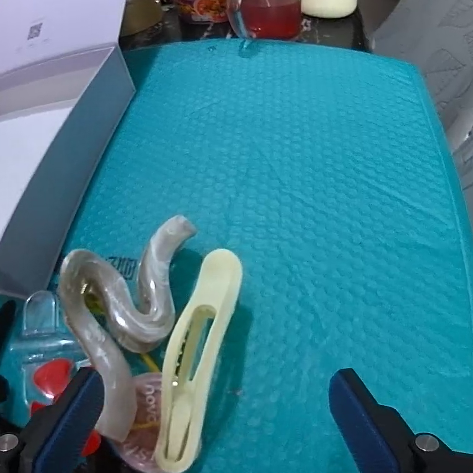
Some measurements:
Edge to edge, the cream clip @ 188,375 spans two centimetres.
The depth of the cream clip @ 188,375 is fifteen centimetres.
